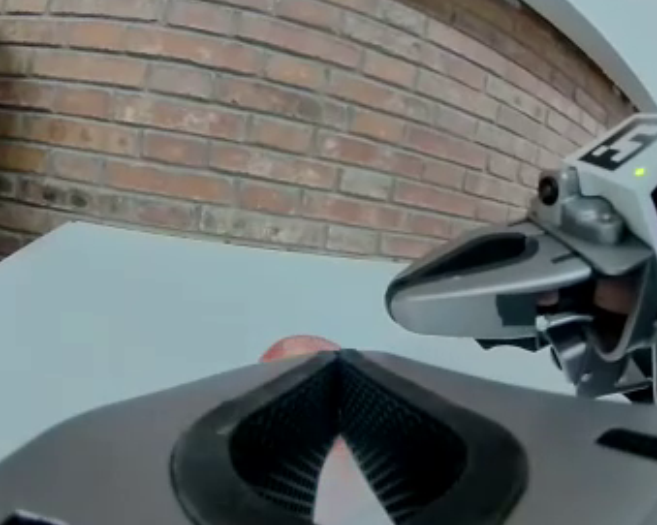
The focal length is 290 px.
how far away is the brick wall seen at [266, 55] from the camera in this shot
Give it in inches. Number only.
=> 16.4
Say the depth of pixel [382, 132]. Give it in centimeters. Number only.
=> 52.4
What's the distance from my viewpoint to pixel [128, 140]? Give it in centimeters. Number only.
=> 41.6
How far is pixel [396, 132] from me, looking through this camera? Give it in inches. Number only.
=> 20.9
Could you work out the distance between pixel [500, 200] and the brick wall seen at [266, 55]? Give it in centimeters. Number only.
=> 63.8
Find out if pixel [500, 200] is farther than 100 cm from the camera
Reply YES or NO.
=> NO
